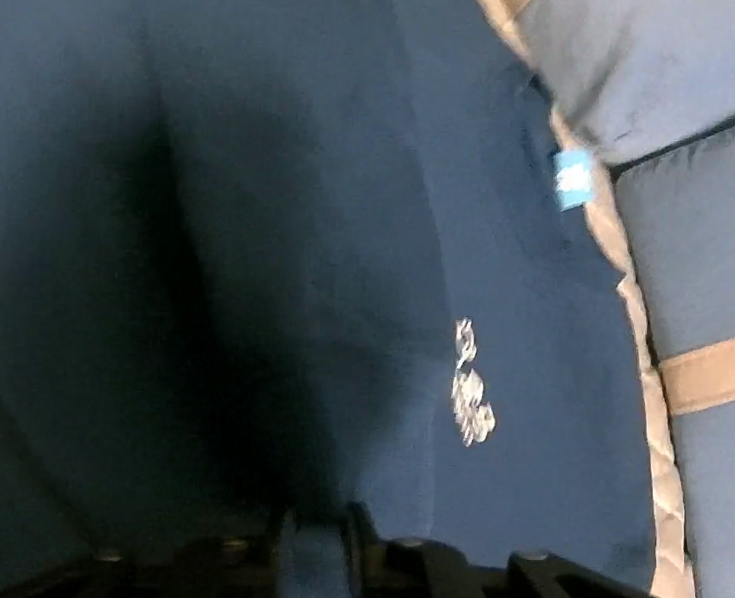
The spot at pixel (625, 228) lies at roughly 0.420 metres from the camera.
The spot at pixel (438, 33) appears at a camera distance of 0.341 metres.
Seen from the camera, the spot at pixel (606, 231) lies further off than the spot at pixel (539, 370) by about 0.110 metres.
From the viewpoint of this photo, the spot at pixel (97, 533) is 0.140 metres away.
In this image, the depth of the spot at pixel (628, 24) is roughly 0.383 metres.
